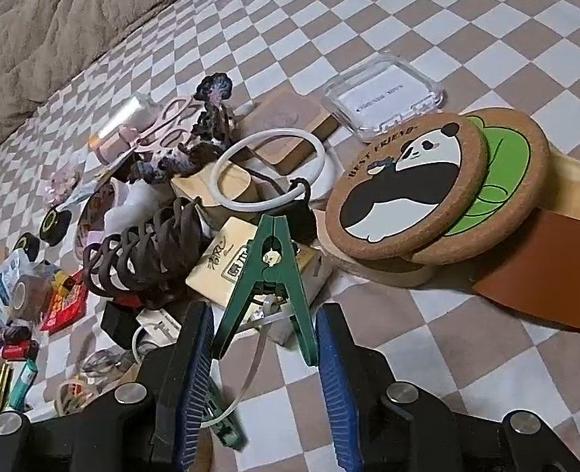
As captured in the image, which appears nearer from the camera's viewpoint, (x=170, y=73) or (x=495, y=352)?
(x=495, y=352)

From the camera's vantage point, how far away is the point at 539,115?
216mm

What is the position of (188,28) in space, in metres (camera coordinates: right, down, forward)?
(-0.150, -0.310, 0.557)

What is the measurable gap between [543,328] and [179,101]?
41.0 centimetres

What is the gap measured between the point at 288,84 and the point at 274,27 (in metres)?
0.128

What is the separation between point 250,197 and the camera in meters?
0.280

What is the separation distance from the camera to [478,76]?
25.8 cm

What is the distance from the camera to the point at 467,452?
0.230ft

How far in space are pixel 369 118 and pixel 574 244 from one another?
16.5 centimetres

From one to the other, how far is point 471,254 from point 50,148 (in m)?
0.664

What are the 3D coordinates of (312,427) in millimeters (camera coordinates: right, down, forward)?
(12, 94, 189)

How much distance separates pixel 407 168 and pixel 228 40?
361mm

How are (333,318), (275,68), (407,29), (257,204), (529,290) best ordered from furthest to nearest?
(275,68), (407,29), (257,204), (529,290), (333,318)

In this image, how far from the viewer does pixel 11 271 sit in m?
0.405

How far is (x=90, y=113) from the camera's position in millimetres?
577

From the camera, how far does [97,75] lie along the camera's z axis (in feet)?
2.209

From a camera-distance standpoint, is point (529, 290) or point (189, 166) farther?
point (189, 166)

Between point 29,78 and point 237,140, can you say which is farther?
point 29,78

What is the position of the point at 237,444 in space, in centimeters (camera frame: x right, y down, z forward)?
(-2.7, 11.2, 20.2)

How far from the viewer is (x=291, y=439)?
19.0 cm

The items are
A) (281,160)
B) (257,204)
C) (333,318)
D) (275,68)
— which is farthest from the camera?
(275,68)

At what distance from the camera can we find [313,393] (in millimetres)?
199

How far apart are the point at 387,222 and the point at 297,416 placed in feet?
0.346
